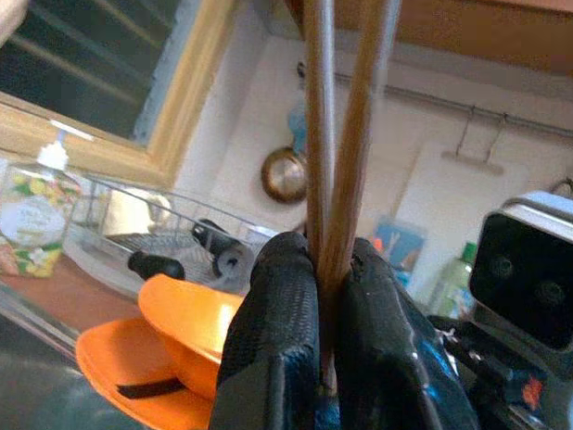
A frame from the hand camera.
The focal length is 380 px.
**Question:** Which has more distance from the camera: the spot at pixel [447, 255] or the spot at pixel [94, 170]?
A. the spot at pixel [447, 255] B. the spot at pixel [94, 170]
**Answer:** A.

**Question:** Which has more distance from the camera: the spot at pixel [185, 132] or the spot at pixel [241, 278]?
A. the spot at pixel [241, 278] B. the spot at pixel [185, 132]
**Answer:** B.

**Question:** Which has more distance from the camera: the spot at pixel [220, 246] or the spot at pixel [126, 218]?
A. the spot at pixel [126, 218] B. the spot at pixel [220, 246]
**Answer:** B.

